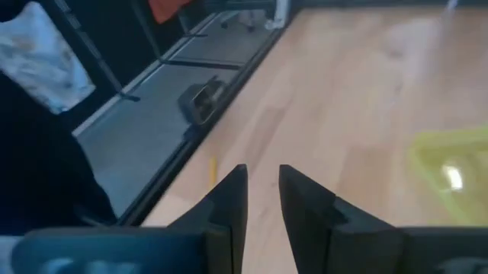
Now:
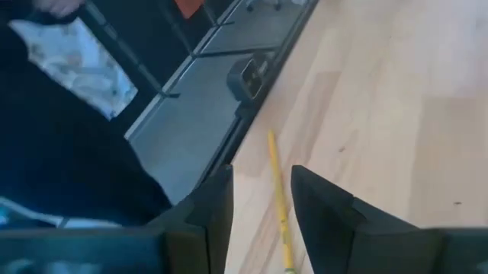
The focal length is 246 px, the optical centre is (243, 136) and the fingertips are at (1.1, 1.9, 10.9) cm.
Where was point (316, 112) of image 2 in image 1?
[258, 145]
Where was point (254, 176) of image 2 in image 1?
[190, 202]
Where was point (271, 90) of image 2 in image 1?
[223, 116]
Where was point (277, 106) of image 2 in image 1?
[225, 134]
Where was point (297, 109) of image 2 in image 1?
[242, 139]
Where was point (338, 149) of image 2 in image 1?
[271, 184]
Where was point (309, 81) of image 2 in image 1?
[258, 113]
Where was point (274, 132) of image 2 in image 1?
[216, 159]
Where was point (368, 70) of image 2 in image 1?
[309, 112]
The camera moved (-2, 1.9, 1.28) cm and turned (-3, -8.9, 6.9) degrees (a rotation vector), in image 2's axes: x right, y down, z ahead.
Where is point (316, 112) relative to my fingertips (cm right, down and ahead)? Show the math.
Same point in image 1: (258, 145)
Lens distortion: small
Without the rotation = (258, 145) rotated by (3, 8.9, -6.9) degrees = (297, 128)
Parallax in x = 297 - 316 = -19 px
Pixels from centre = 297 - 243 = 54 px
Depth = (focal length * move right - pixels from centre * move ahead) / parallax = (246 * (-2) - 54 * 1.28) / (-19) = (-492 - 69.12) / (-19) = -561.12 / (-19) = 29.5 cm
Right of the camera = (x - centre x) * depth / focal length = (316 - 243) * 29.5 / 246 = 8.8 cm
Down from the camera = (y - centre y) * depth / focal length = (112 - 136) * 29.5 / 246 = -2.9 cm
From the fingertips = (right, down, depth) - fingertips = (8.8, -2.9, 29.5) - (1.1, 1.9, 10.9) = (7.7, -4.8, 18.6) cm
Would the fingertips close on that exact spot? no
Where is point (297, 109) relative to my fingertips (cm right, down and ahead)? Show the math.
Same point in image 1: (242, 139)
Lens distortion: small
Without the rotation = (242, 139) rotated by (3, 8.9, -6.9) degrees = (280, 124)
Parallax in x = 280 - 297 = -17 px
Pixels from centre = 280 - 243 = 37 px
Depth = (focal length * move right - pixels from centre * move ahead) / parallax = (246 * (-2) - 37 * 1.28) / (-17) = (-492 - 47.36) / (-17) = -539.36 / (-17) = 31.7 cm
Right of the camera = (x - centre x) * depth / focal length = (297 - 243) * 31.7 / 246 = 7.0 cm
Down from the camera = (y - centre y) * depth / focal length = (109 - 136) * 31.7 / 246 = -3.5 cm
From the fingertips = (right, down, depth) - fingertips = (7.0, -3.5, 31.7) - (1.1, 1.9, 10.9) = (5.9, -5.4, 20.8) cm
Would the fingertips close on that exact spot? no
